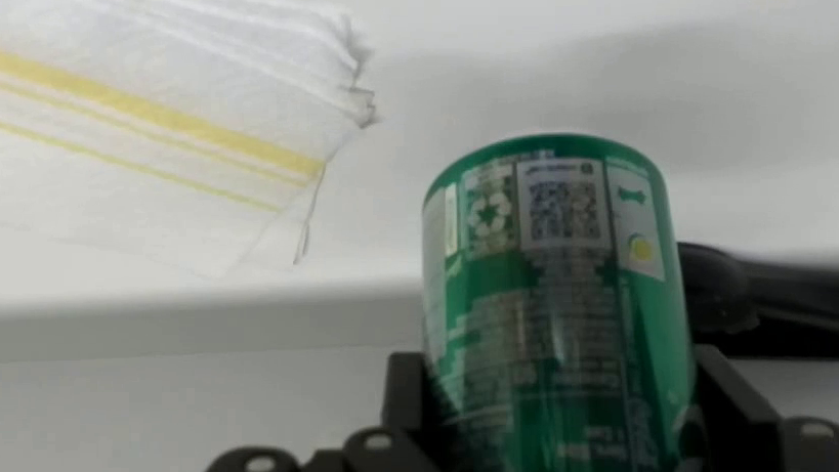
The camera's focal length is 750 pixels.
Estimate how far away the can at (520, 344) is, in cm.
14.6
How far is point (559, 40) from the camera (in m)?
0.212
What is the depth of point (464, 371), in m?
0.143
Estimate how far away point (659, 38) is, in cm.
21.2
